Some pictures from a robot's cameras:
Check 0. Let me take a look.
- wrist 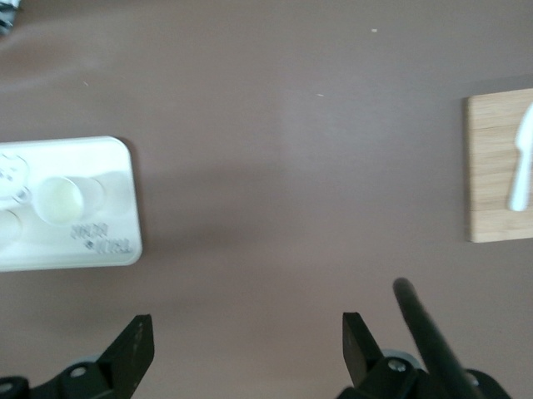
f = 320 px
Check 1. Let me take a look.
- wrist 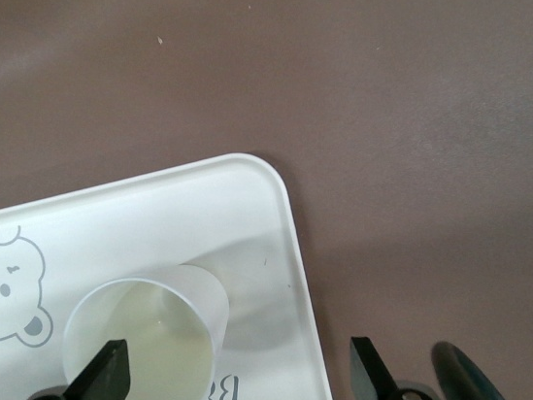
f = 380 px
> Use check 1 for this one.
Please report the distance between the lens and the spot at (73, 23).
10.4 inches
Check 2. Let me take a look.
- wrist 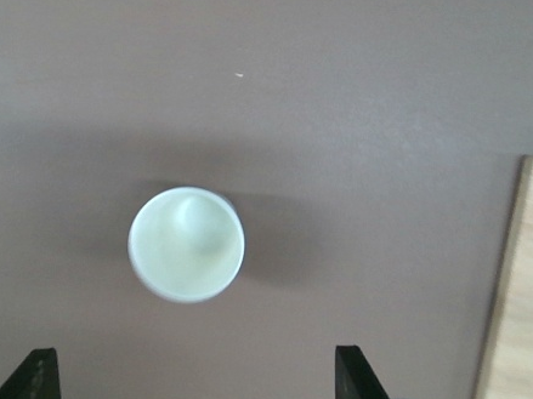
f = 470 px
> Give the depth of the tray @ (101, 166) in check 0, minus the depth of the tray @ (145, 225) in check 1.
11.1 inches
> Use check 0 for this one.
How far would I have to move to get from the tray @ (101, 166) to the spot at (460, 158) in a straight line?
23.5 inches
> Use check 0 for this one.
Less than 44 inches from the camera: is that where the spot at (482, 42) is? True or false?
true
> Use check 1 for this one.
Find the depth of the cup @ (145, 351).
9.3 inches
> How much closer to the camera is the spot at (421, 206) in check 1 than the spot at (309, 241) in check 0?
12.2 inches
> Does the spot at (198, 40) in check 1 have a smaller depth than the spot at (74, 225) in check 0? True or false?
true
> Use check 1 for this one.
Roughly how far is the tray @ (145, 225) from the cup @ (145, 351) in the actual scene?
3.3 inches
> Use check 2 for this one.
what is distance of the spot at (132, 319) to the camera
15.7 inches
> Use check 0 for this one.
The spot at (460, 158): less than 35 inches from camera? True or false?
true
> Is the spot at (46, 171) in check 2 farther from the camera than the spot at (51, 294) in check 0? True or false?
false
